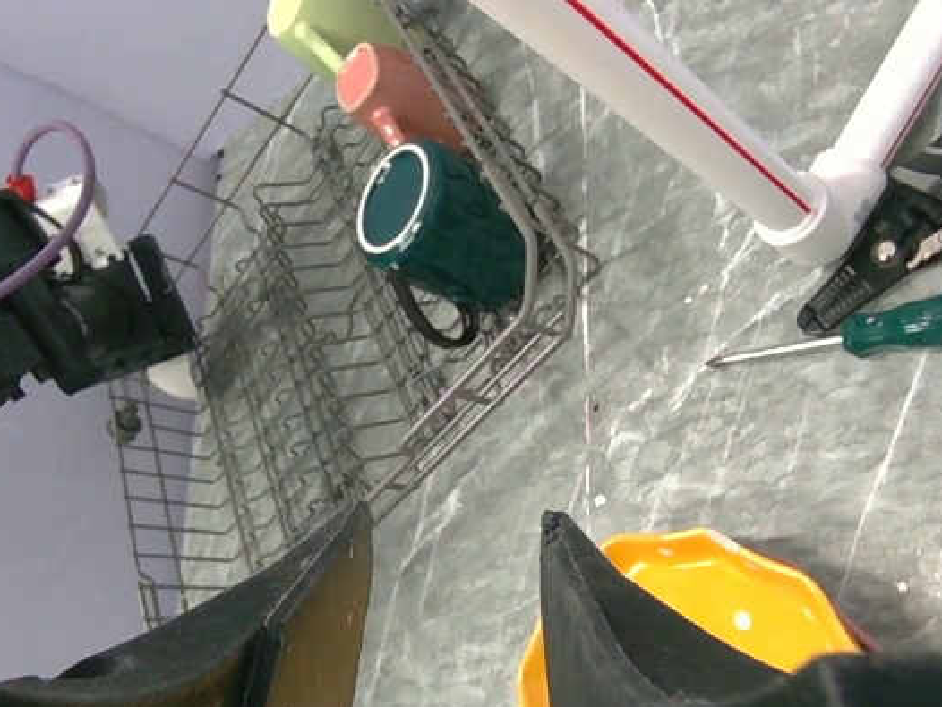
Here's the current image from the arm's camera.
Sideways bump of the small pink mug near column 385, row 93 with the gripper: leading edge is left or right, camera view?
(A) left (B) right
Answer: (A)
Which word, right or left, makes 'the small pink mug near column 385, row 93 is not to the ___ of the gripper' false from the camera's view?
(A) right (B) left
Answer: (B)
